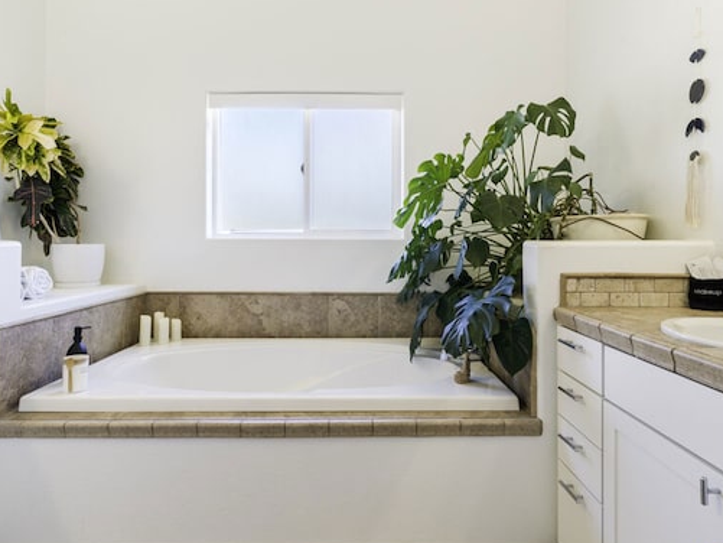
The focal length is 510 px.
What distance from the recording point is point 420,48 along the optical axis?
2.57 meters

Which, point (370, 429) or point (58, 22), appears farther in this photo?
point (58, 22)

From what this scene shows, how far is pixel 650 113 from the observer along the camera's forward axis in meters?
1.96

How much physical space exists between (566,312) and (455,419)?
18.9 inches

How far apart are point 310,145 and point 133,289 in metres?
1.15

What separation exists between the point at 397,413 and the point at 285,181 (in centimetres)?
150

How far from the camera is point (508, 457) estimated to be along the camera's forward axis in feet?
5.38

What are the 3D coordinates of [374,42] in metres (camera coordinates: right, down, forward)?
(0.07, -1.16, 2.57)

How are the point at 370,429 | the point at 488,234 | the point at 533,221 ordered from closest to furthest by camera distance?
the point at 370,429, the point at 533,221, the point at 488,234

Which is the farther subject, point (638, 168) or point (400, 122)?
point (400, 122)

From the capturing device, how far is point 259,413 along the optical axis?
5.46 feet

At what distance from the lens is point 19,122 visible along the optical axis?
6.95 feet

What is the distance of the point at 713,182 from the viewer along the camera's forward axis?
1657 mm

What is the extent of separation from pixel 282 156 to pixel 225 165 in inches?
12.1

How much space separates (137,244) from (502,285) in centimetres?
187

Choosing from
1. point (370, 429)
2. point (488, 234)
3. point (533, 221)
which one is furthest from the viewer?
point (488, 234)

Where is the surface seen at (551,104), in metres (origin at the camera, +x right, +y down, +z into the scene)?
(0.71, -0.62, 1.89)

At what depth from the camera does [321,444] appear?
5.29ft

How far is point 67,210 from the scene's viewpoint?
243 centimetres

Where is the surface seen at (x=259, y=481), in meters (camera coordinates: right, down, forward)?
(-0.32, 0.66, 1.62)

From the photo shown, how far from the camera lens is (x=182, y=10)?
2.57 meters

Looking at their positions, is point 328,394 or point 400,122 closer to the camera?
point 328,394

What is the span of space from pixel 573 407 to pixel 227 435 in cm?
106
